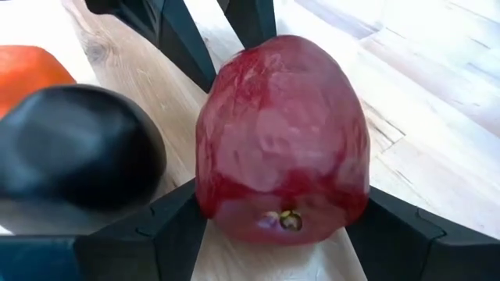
| forward gap from fingertips along the gripper's axis to the small round orange toy fruit @ column 32, row 70 | 2.5 cm. |
| claw alignment to the small round orange toy fruit @ column 32, row 70 | Left 11.2 cm; up 4.6 cm. |
| gripper-frame up/down to the red fruit @ column 283, row 140 | Up 3.2 cm. |
| the red fruit @ column 283, row 140 depth from viewpoint | 6.9 cm. |
